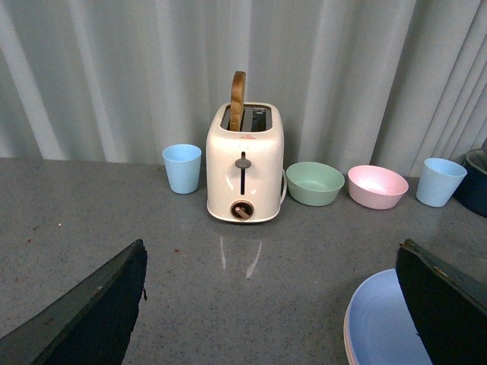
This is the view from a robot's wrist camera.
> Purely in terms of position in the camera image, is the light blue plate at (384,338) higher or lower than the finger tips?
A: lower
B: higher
A
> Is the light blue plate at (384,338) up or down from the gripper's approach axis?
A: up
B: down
B
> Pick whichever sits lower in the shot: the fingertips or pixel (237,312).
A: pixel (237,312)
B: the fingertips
A
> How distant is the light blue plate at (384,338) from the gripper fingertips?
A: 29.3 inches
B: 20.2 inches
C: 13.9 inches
C
